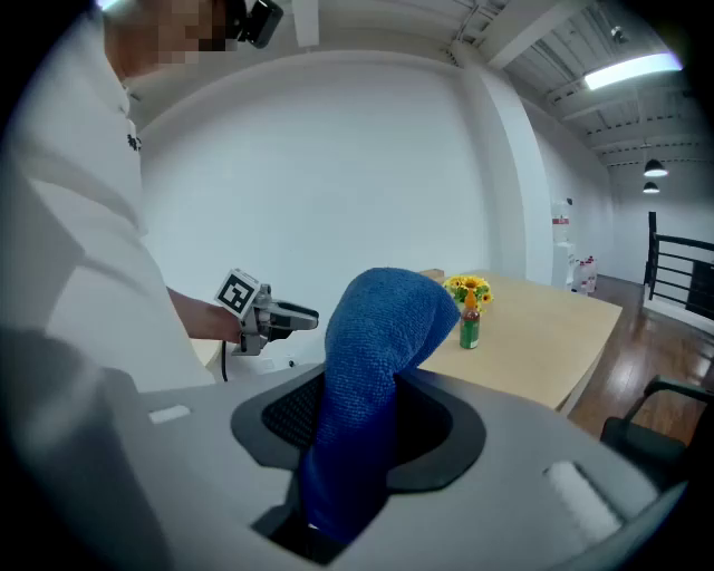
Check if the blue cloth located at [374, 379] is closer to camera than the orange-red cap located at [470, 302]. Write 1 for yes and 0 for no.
1
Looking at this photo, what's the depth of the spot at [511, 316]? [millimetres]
510 mm.
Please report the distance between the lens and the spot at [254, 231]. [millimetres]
946 mm.
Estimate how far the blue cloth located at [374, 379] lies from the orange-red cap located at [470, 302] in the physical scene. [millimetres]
458 mm.
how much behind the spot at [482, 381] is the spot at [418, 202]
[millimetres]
729 mm.
